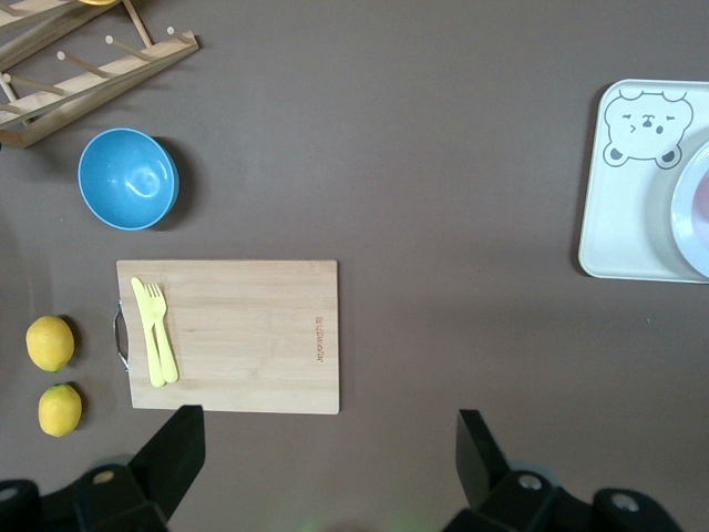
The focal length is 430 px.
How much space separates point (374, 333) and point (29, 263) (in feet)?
1.783

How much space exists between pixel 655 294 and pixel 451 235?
0.309 metres

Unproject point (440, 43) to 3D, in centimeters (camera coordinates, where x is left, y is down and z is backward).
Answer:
(-11.1, -30.5, -57.4)

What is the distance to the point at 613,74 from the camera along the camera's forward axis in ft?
1.871

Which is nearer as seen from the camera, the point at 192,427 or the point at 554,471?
the point at 192,427

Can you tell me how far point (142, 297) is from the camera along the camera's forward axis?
63.8 centimetres

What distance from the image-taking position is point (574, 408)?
25.64 inches

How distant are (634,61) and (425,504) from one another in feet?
2.357

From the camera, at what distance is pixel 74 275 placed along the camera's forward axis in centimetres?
65.6

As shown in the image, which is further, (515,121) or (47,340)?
(47,340)

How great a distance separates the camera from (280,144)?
0.607m

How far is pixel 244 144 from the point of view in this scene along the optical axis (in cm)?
61.0

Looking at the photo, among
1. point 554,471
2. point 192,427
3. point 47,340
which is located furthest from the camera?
point 554,471

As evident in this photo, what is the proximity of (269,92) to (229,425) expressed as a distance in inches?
20.07

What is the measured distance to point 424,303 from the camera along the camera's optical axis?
636mm

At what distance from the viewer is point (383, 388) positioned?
66.2 centimetres

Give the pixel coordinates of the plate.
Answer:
[696, 212]

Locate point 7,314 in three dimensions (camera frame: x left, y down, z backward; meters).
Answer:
(0.555, 0.069, -0.673)
